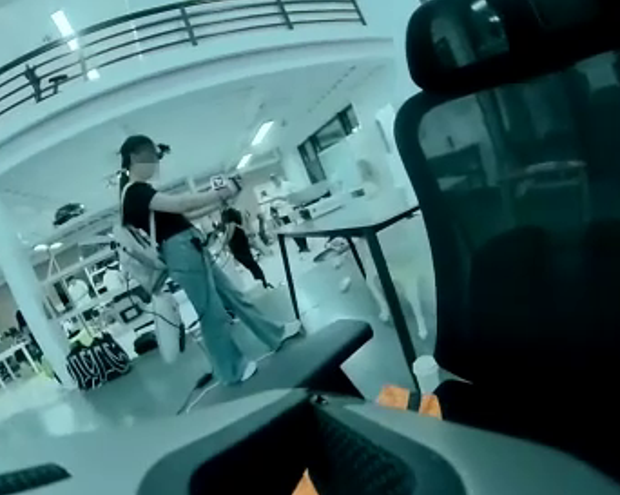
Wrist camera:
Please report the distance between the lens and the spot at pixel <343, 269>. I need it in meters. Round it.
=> I'd say 2.61 m.
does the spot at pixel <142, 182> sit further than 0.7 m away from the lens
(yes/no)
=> yes
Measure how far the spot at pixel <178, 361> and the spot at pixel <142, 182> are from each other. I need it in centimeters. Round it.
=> Somewhere around 150 cm.
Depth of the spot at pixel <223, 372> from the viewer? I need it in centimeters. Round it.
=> About 141 cm.
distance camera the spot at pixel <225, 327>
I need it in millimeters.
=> Its depth is about 1383 mm.
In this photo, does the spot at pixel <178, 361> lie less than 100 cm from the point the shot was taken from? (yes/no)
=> no
